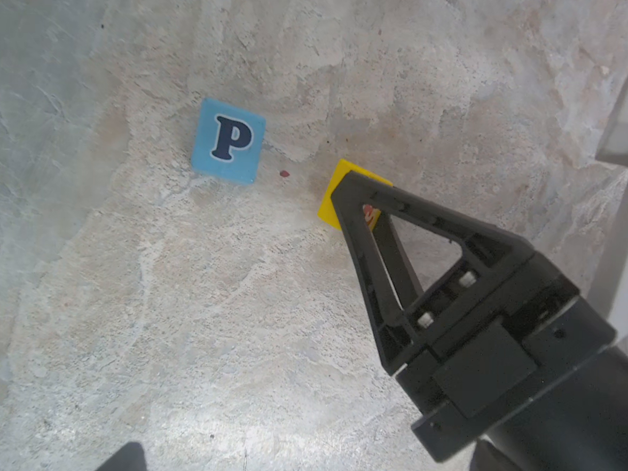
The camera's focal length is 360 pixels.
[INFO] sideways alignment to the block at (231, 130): Left 3.5 cm.
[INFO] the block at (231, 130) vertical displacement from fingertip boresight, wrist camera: Up 6.1 cm.
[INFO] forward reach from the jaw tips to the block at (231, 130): 9.9 cm.
